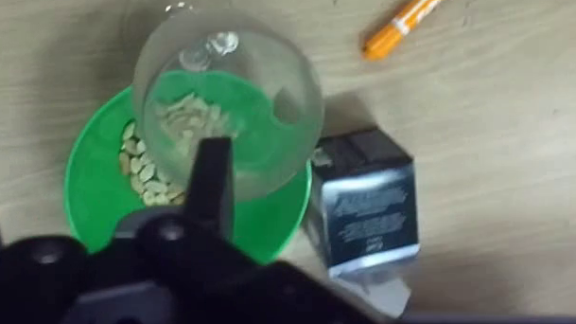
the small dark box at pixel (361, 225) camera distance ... 48.5 centimetres
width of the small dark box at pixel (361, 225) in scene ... 7.5 centimetres
